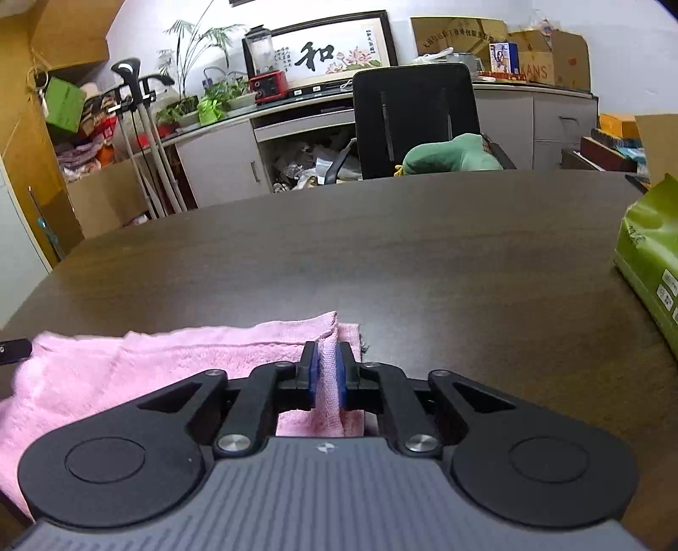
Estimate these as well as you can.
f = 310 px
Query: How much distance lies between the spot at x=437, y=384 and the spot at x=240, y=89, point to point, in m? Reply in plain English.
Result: I'd say 1.626 m.
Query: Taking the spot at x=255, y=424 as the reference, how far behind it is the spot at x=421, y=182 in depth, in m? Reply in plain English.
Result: 0.290 m behind.
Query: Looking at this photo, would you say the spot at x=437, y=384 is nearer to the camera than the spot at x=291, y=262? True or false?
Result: True
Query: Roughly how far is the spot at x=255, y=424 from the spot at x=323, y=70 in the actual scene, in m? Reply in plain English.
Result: It's about 1.864 m.
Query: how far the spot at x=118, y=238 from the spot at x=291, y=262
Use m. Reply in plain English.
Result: Looks like 0.362 m.
